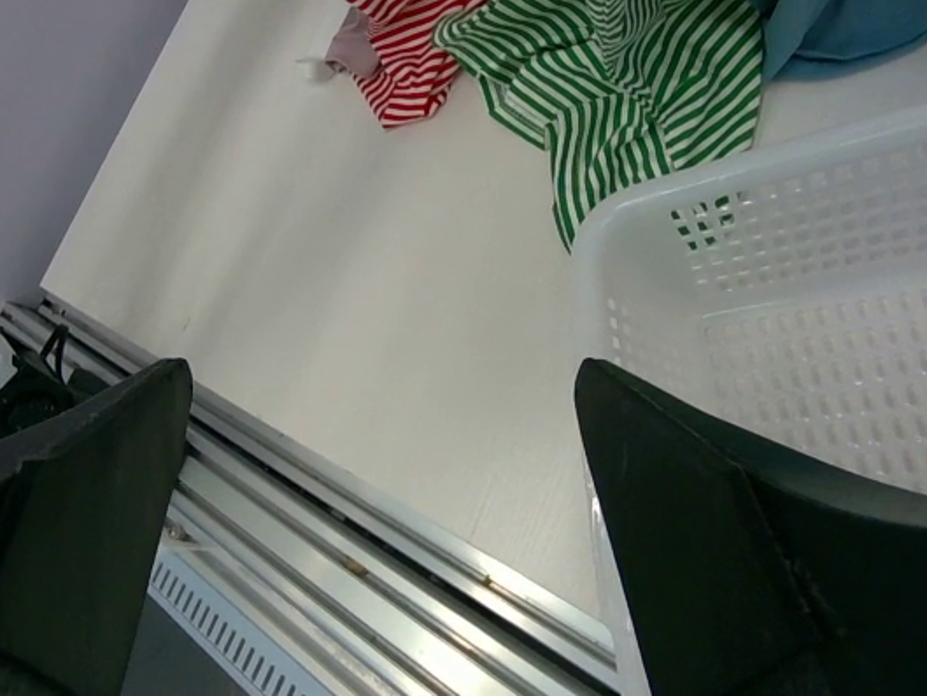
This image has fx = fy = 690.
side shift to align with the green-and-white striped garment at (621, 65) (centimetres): 14.1 to the right
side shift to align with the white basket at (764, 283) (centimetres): 20.9 to the right
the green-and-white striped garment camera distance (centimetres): 40.6
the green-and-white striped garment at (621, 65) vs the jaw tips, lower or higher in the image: higher
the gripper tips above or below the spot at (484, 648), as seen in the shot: above
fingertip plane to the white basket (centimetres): 16.0
